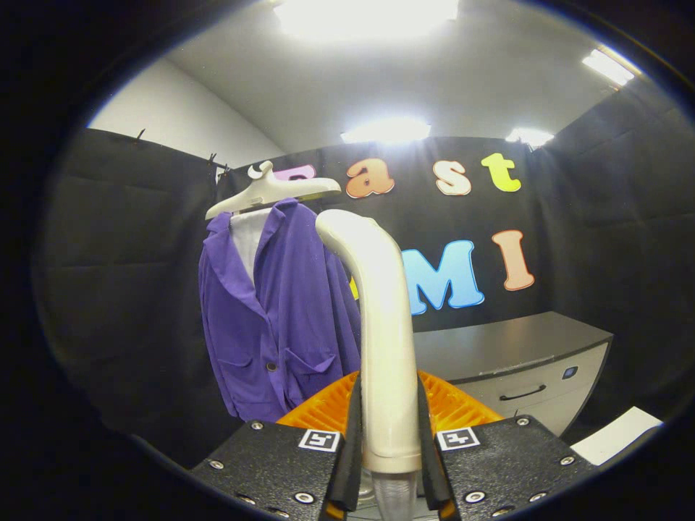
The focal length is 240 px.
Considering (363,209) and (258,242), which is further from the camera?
(363,209)

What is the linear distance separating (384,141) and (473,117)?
237.0cm

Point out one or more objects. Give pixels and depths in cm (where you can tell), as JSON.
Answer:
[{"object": "jacket", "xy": [279, 318], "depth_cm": 44.7}, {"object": "pale hanger", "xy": [271, 192]}, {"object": "steamer", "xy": [380, 325], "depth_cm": 12.0}, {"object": "black cloth wall", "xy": [127, 275]}, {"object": "grey cabinet", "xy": [532, 362], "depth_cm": 31.5}, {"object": "white garment", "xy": [248, 242], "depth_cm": 51.7}]

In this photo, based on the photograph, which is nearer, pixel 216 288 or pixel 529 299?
pixel 216 288

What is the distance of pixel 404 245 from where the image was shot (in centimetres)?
97.0

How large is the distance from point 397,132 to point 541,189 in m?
2.46

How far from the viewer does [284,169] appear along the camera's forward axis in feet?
3.67

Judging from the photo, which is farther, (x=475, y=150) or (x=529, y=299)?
(x=475, y=150)

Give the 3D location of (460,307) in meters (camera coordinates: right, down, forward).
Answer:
(0.449, 0.220, 0.862)

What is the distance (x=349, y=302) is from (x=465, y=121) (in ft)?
11.05

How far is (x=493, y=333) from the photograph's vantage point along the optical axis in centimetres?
50.2

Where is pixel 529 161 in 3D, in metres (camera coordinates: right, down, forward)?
(0.977, -0.665, 0.924)

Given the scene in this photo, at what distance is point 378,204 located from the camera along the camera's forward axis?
1.03 metres

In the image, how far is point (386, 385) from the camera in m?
0.10

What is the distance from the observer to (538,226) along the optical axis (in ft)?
2.80

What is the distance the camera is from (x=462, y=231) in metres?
0.93

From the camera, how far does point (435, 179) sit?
101.0 cm

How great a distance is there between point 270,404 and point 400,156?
4.092ft
